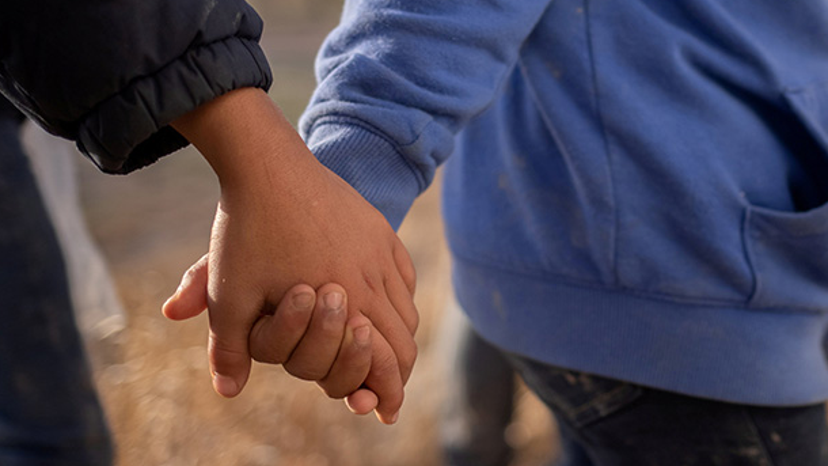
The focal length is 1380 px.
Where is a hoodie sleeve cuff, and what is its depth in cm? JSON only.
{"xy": [367, 165], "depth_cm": 57.2}
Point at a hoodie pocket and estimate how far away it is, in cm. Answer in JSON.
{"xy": [827, 219], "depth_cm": 66.3}
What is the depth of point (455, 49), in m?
0.592
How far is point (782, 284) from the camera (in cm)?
66.8
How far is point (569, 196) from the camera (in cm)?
66.7
